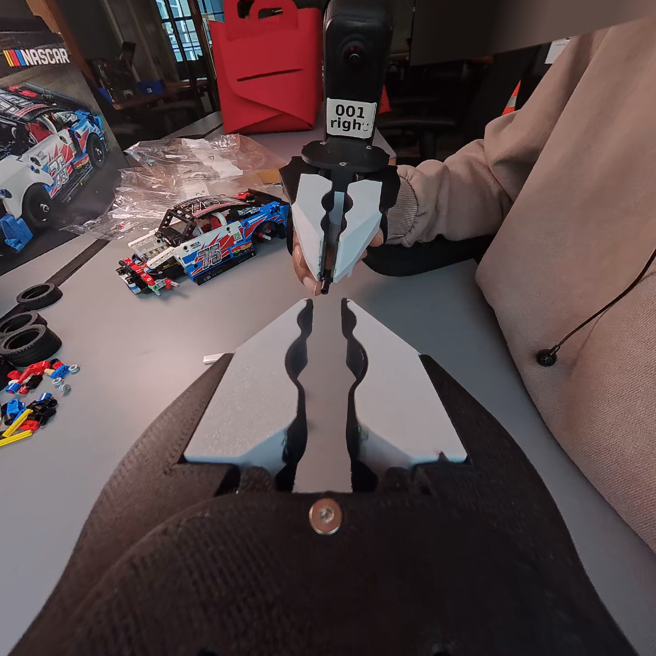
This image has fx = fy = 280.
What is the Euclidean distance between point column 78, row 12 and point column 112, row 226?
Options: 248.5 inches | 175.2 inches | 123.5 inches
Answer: 175.2 inches
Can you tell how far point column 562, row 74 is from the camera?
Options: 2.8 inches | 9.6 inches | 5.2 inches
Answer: 9.6 inches
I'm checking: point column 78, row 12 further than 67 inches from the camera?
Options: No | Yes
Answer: Yes
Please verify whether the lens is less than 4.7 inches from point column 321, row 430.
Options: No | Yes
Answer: No
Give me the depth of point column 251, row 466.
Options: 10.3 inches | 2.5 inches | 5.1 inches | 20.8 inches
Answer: 2.5 inches
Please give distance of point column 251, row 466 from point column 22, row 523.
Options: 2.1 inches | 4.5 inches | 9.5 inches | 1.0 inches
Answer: 9.5 inches
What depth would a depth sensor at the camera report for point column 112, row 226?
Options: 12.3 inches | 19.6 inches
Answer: 19.6 inches
